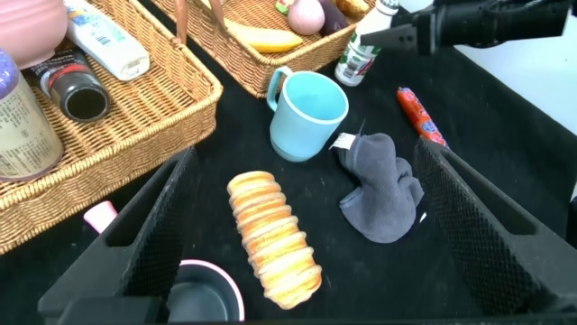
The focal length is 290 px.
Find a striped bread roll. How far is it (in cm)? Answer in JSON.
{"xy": [287, 270], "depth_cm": 27.5}
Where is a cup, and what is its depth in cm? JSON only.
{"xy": [311, 107], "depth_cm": 37.6}
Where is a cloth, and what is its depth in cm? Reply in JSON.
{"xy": [377, 208], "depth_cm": 35.1}
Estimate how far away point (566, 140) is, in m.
0.60
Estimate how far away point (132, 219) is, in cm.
8.3
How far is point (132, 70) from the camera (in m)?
0.37
